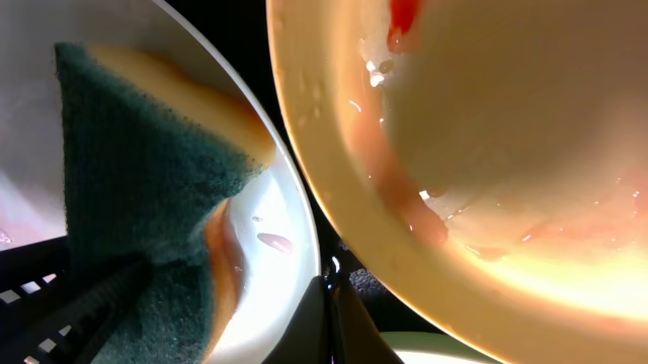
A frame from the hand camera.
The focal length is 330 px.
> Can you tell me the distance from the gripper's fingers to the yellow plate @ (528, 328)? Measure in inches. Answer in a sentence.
Distance from the claw tips to the yellow plate is estimated at 3 in.
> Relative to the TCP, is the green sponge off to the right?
nope
